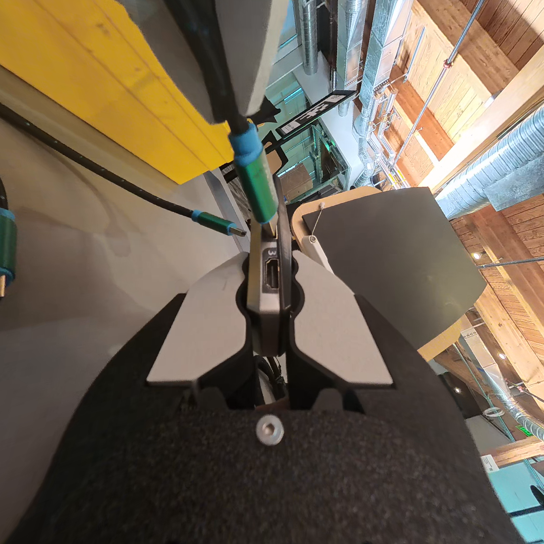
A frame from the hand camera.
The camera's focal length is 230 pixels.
Operator: Tell me the distance from the viewpoint to the grey HDMI switch at (262, 320). No need to be exact.
Robot: 0.1m.
Operator: I'd like to know the distance between the yellow bin at (103, 73) and the grey HDMI switch at (262, 320). No need to be exact.
Robot: 0.2m.
Operator: which one closer to camera, the spot at pixel (533, 192) or the yellow bin at (103, 73)?
(A) the spot at pixel (533, 192) (B) the yellow bin at (103, 73)
Robot: (B)
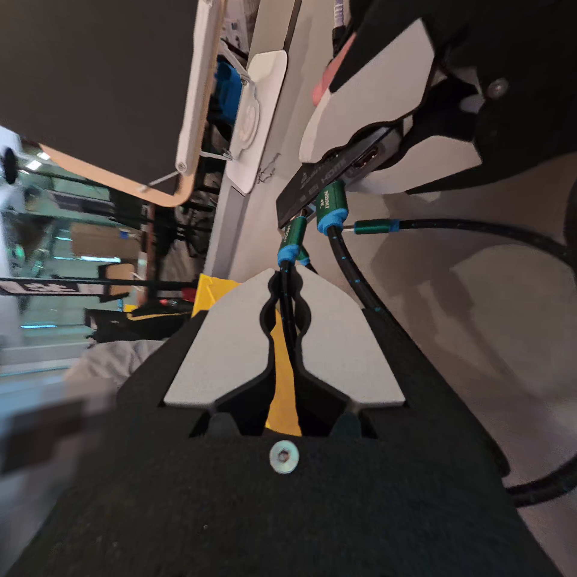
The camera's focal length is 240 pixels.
Operator: Tell me the distance from the viewpoint to the spot at pixel (285, 121).
(A) 0.1m (B) 0.8m (C) 0.2m (D) 0.4m
Robot: (D)
Operator: I'd like to know the distance between the spot at pixel (285, 121) and the spot at pixel (438, 349).
(A) 1.1m (B) 0.7m (C) 0.2m (D) 0.4m
Robot: (D)
Operator: which one closer to camera, the spot at pixel (438, 349) or the spot at pixel (300, 431)?
(A) the spot at pixel (300, 431) (B) the spot at pixel (438, 349)
Robot: (B)
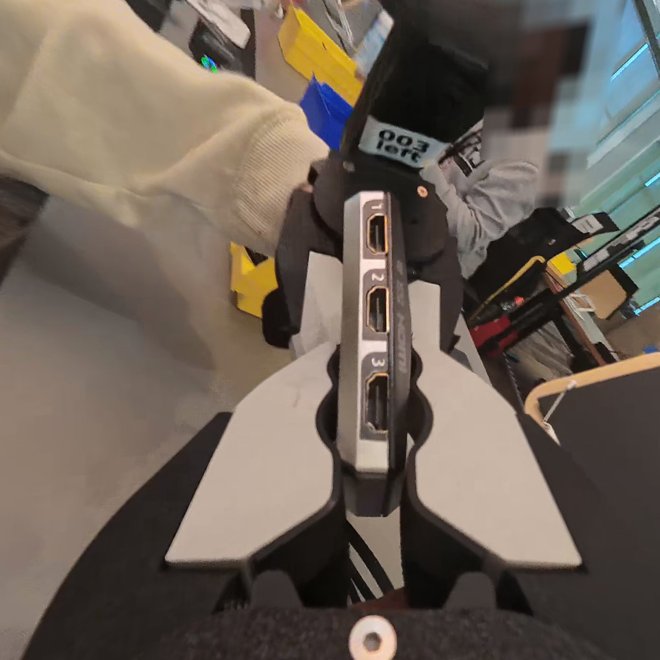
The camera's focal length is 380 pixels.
Operator: Tell me the distance from the viewpoint to the HDMI switch at (375, 315). No need to be exact.
Robot: 0.1m.
Operator: I'd like to know the distance between the spot at pixel (633, 422) and the HDMI switch at (375, 315).
(A) 0.3m (B) 0.5m
Robot: (B)
Operator: which one closer to camera, the spot at pixel (332, 463) or the spot at pixel (417, 287)?
(A) the spot at pixel (417, 287) (B) the spot at pixel (332, 463)
Robot: (B)
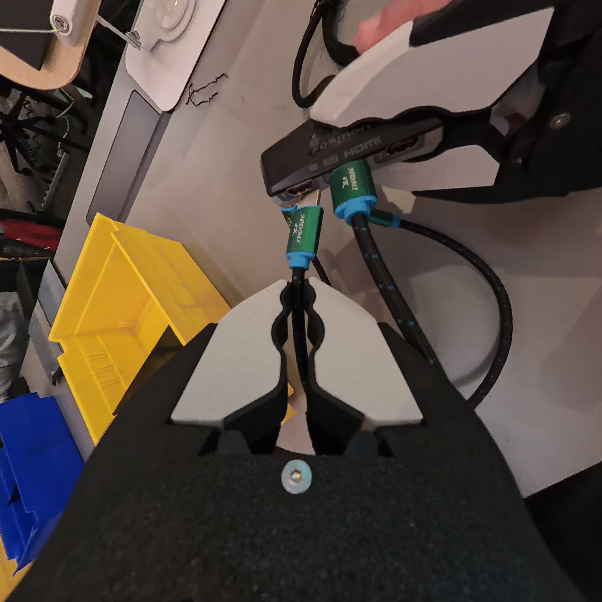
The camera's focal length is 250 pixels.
Operator: Tell me the distance from the viewpoint to the pale worktop at (228, 156).
(A) 0.3m (B) 2.9m (C) 1.4m (D) 0.7m
Robot: (A)
Operator: I'd like to know the distance between the pale worktop at (228, 156) and the spot at pixel (30, 553).
(A) 0.4m (B) 0.8m
Robot: (B)
Operator: which one closer to camera, the open end port at (298, 190) or the spot at pixel (122, 472)?
(A) the spot at pixel (122, 472) (B) the open end port at (298, 190)
Robot: (A)
